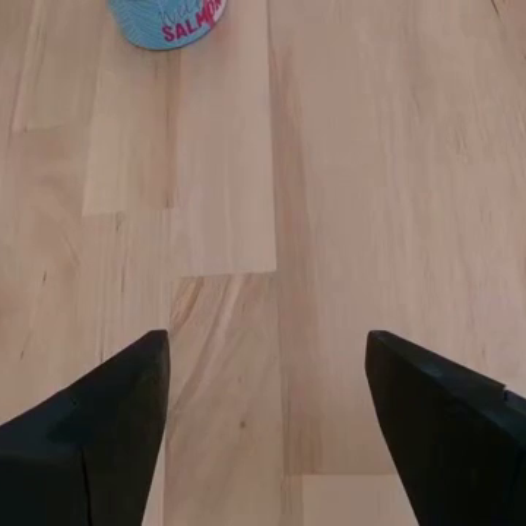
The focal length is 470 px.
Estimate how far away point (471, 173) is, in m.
0.196
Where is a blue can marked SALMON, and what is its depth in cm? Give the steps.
Pixel: (164, 24)
Edge pixels: (119, 24), (215, 24)
Span in pixels = 215 − 119 = 96 px
Physical span ≈ 5.0 cm
Distance from the camera = focal length × physical span / span in pixels = 470 × 5.0 / 96 = 24.5 cm
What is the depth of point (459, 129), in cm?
20.4
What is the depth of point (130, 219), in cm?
21.9
